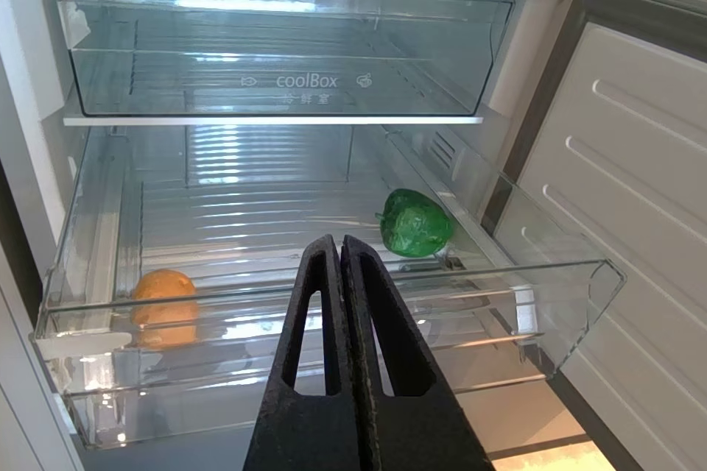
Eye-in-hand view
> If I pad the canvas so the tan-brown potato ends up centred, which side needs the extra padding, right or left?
left
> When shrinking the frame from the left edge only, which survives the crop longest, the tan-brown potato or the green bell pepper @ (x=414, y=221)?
the green bell pepper
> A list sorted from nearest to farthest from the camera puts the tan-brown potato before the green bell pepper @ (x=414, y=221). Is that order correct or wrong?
correct
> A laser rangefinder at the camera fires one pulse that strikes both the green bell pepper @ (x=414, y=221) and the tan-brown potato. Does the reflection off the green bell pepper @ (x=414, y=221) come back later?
yes
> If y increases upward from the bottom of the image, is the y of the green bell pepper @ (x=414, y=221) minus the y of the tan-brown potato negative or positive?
positive
